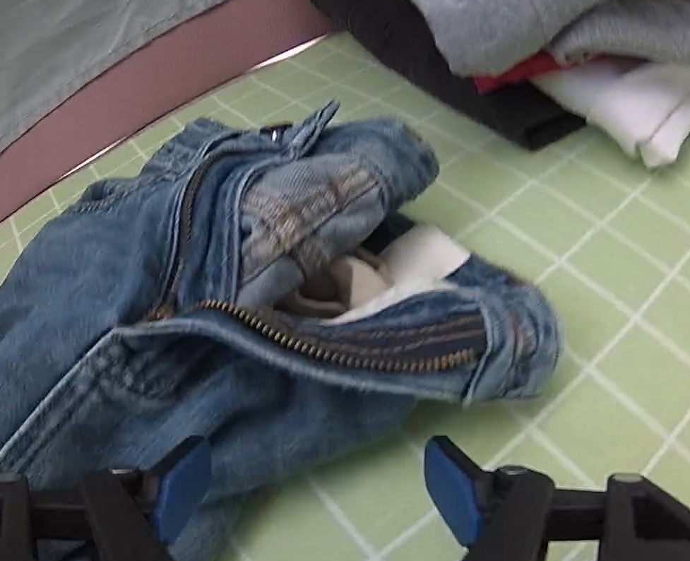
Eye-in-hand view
Q: Depth of the surface at (656, 360) from the viewer? Give it in cm.
A: 20.3
Q: Where along the depth axis is the surface at (270, 547), counting from the camera? Give it in cm.
A: 17.9
Q: What is the depth value of the surface at (502, 115)? Give it in cm.
A: 30.5
Q: How far from the surface at (251, 411) is the surface at (270, 547)? Give it in cm.
A: 5.4
Q: what's the real distance the surface at (502, 115) to the surface at (15, 43)
Give it in cm.
A: 37.2
Q: The surface at (15, 43) — depth? Give it in cm.
A: 33.3
